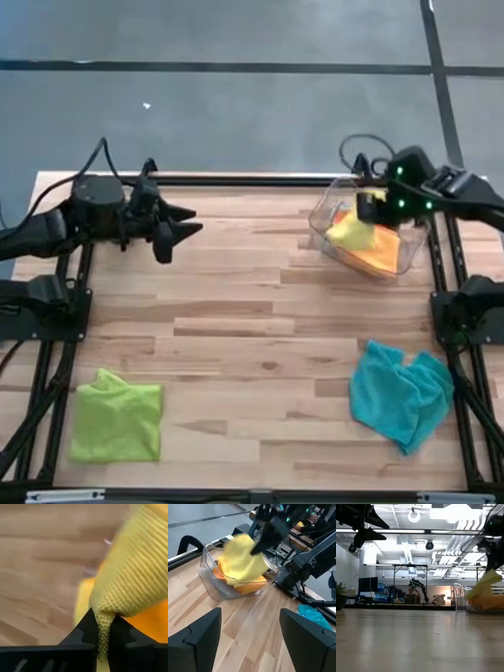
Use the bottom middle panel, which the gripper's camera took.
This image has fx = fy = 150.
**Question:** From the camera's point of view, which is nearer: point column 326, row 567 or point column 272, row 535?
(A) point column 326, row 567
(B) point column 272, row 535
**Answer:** (B) point column 272, row 535

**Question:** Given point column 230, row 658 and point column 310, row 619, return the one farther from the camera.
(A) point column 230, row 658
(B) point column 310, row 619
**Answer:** (B) point column 310, row 619

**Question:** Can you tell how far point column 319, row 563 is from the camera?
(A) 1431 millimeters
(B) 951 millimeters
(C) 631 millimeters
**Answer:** (C) 631 millimeters

